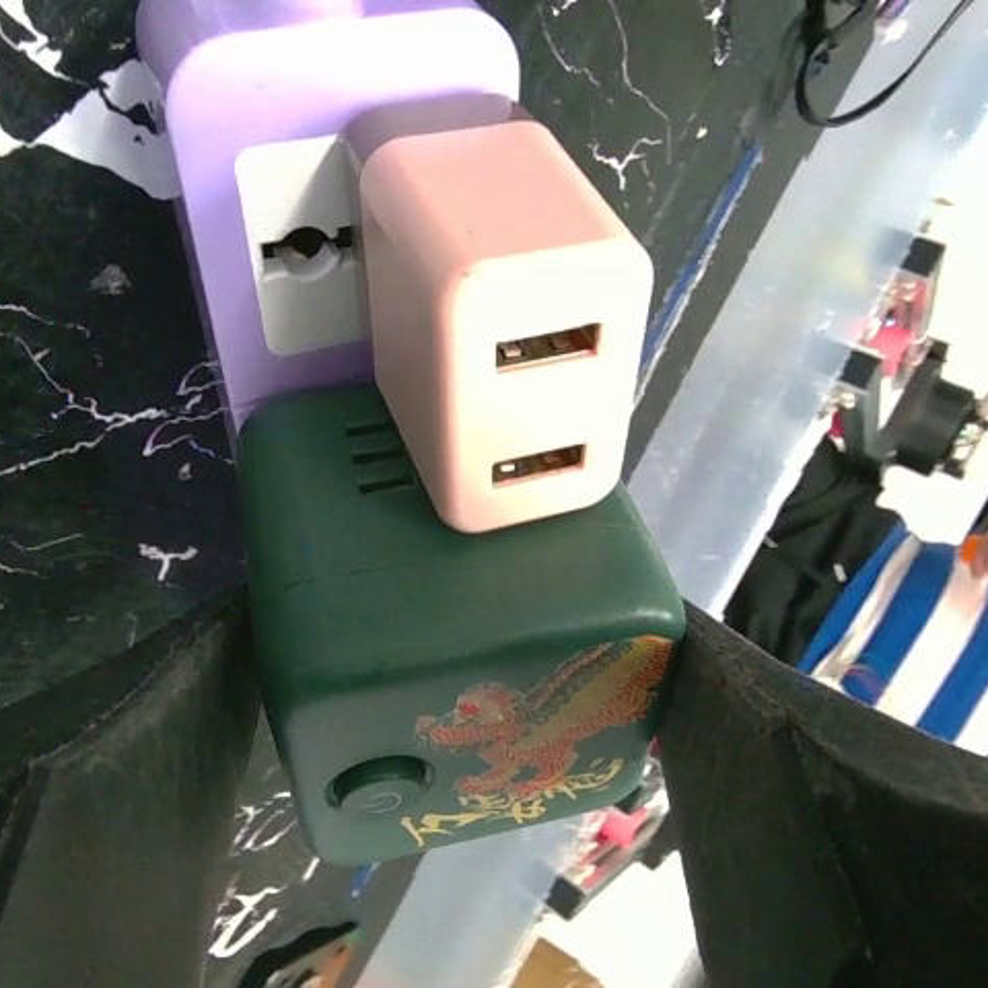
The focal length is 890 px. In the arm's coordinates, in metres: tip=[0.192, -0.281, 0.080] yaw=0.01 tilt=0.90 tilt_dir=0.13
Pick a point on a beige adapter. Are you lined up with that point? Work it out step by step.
Beige adapter: pixel (503, 258)
Where the gripper would land if it went straight down: (195, 444)
Offset right in the picture ≈ -0.005 m (measured parallel to the ground, though from here the point appears right of the landing spot)
Offset up in the picture ≈ 0.072 m
Picture right, in the arm's axes = (cos(yaw), sin(yaw)) = (cos(0.01), sin(0.01)) = (1.000, 0.010)
Picture up, in the arm's axes = (-sin(yaw), cos(yaw)) = (-0.010, 1.000)
Move = offset right × picture right + offset up × picture up = -0.005 × (1.000, 0.010) + 0.072 × (-0.010, 1.000) = (-0.006, 0.072) m
New position = tip + move = (0.192, -0.281) + (-0.006, 0.072) = (0.186, -0.209) m
Distance to move = √((-0.006)² + 0.072²) = 0.072 m
Lined up (within 0.02 m)? 0.072 ≥ 0.02, so no
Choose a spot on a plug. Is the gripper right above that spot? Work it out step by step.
Plug: pixel (460, 659)
Where the gripper would land if it went straight down: (195, 444)
Offset right in the picture ≈ -0.023 m (measured parallel to the ground, though from here the point appears right of the landing spot)
Offset up in the picture ≈ 0.028 m (measured parallel to the ground, though from here the point appears below the landing spot)
Picture right, in the arm's axes = (cos(yaw), sin(yaw)) = (cos(0.01), sin(0.01)) = (1.000, 0.010)
Picture up, in the arm's axes = (-sin(yaw), cos(yaw)) = (-0.010, 1.000)
Move = offset right × picture right + offset up × picture up = -0.023 × (1.000, 0.010) + 0.028 × (-0.010, 1.000) = (-0.023, 0.028) m
New position = tip + move = (0.192, -0.281) + (-0.023, 0.028) = (0.169, -0.253) m
Distance to move = √((-0.023)² + 0.028²) = 0.036 m
Lined up (within 0.02 m)? 0.036 ≥ 0.02, so no
